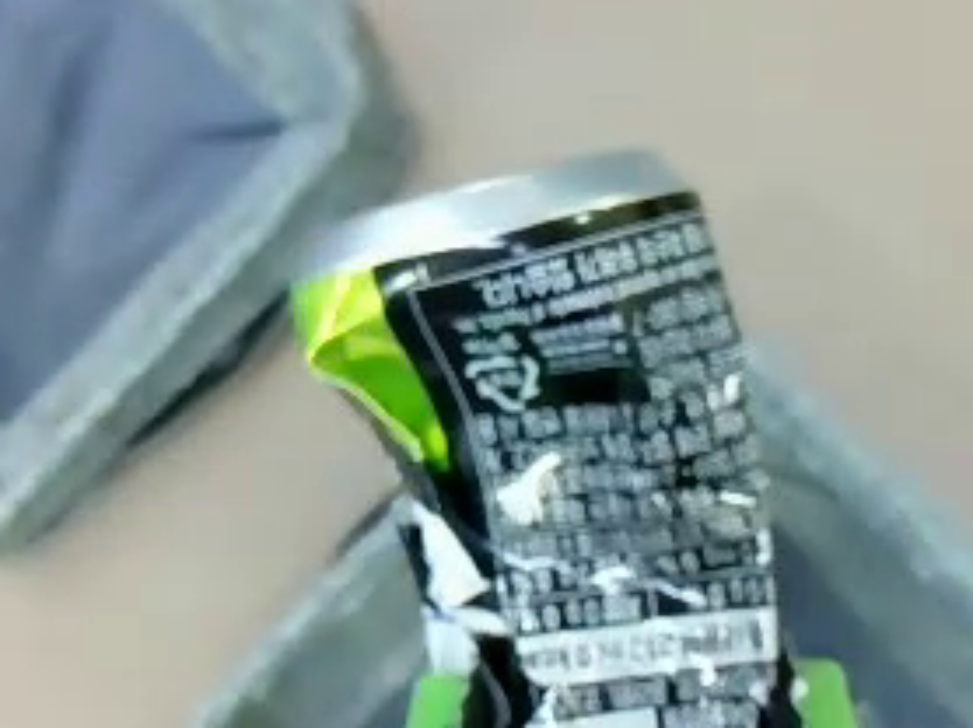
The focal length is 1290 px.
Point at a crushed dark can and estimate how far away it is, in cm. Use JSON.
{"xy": [537, 337], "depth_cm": 13.3}
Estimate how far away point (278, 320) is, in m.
0.44
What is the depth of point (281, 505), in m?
0.44
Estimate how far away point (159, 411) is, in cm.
44.2
